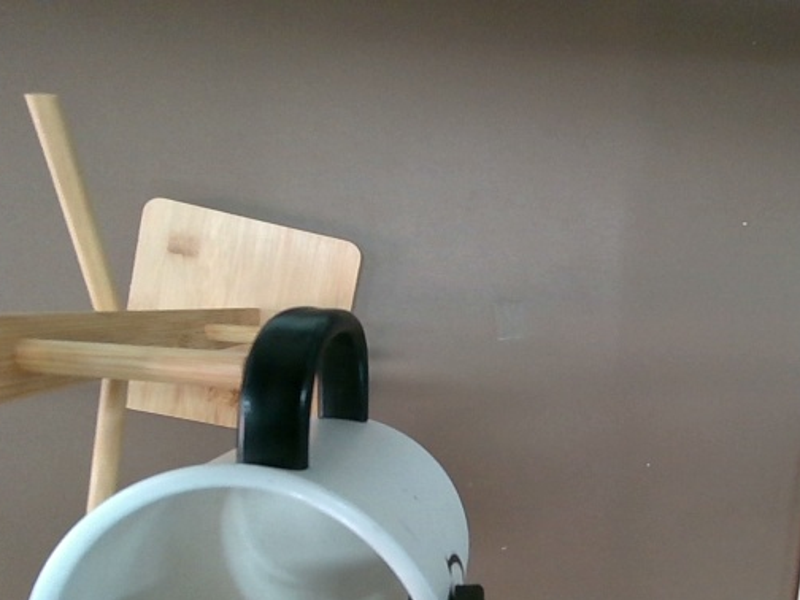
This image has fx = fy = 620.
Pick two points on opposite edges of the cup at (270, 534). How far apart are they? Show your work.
Real size ≈ 9.3 cm
Edge pixels: (69, 534), (467, 534)
Apparent size = 467 - 69 = 398 px
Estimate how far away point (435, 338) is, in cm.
49.7
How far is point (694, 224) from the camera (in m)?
0.51
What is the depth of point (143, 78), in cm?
44.4
